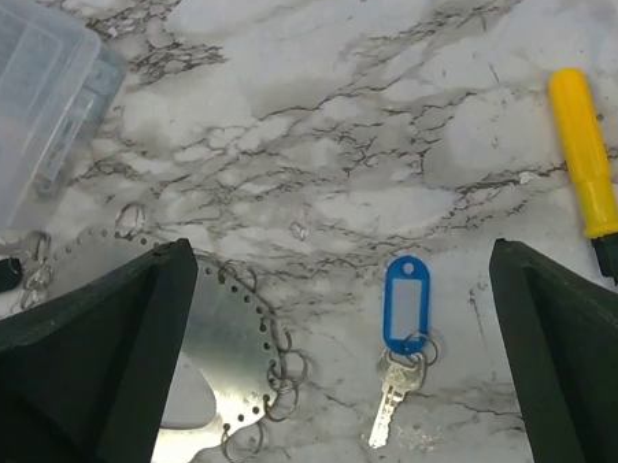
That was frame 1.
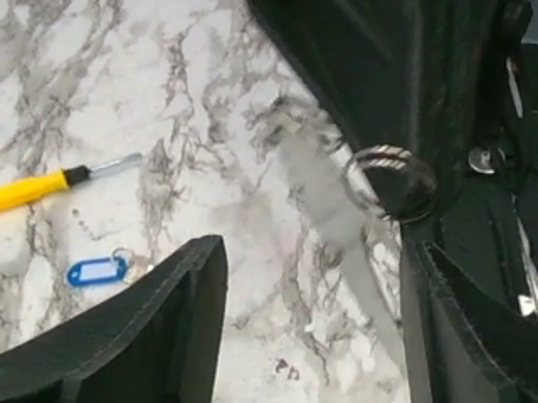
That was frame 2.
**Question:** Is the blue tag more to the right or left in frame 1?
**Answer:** Right

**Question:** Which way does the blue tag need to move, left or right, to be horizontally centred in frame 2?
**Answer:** Right

